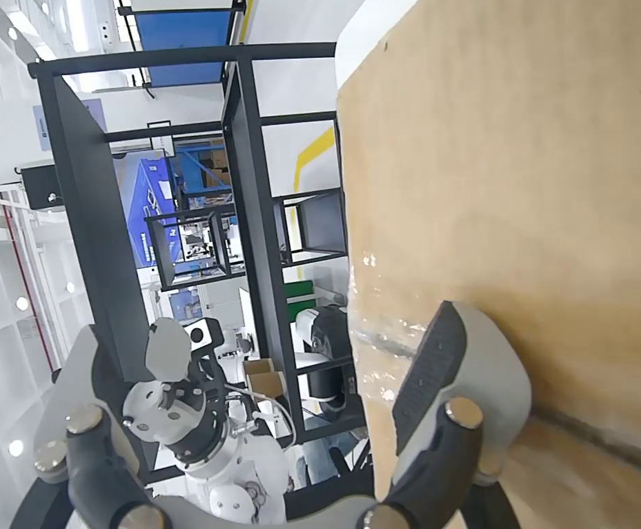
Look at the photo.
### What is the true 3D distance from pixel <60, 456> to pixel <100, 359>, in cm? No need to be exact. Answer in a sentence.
I get 3 cm.

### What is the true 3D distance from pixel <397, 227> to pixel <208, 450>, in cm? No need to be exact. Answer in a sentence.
I get 30 cm.

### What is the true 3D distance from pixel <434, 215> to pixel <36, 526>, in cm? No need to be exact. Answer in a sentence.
I get 13 cm.

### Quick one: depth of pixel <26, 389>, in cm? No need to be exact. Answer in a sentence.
The camera is 354 cm from pixel <26, 389>.

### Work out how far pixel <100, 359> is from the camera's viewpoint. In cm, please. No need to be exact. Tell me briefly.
Close to 9 cm.

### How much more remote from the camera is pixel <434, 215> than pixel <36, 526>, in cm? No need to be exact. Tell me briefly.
Roughly 6 cm farther from the camera.

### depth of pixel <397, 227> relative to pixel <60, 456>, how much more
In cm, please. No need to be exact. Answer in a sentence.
My estimate is 7 cm.

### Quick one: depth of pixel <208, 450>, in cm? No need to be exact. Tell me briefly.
About 31 cm from the camera.

